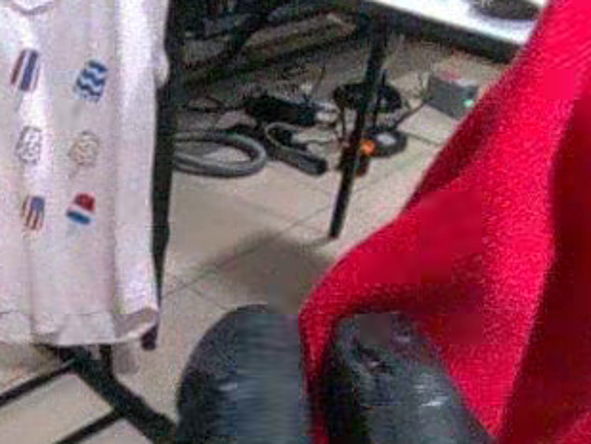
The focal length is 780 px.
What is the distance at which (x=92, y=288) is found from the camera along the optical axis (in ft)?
3.473

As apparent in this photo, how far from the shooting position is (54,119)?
3.050ft

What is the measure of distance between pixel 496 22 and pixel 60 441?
0.813 metres

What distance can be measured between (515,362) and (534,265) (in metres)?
0.012

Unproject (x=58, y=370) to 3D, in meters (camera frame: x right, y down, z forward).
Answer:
(-0.384, 0.242, 1.218)

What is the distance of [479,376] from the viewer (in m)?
0.093

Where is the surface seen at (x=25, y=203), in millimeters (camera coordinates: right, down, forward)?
(-341, -22, 963)

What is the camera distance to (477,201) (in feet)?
0.319

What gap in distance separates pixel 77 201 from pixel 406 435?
970 millimetres

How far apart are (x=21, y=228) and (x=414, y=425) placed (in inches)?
38.67

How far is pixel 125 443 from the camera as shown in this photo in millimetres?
1129

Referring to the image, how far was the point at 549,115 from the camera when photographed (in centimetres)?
9.7

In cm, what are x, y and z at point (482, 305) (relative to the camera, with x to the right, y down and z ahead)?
(2.2, 1.0, 9.3)

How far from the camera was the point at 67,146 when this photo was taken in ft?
3.110

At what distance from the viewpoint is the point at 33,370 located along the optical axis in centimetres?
121.3

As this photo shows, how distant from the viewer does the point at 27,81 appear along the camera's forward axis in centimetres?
90.4

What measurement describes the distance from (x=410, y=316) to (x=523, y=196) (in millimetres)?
19

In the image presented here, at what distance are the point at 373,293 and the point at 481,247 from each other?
1.5 cm
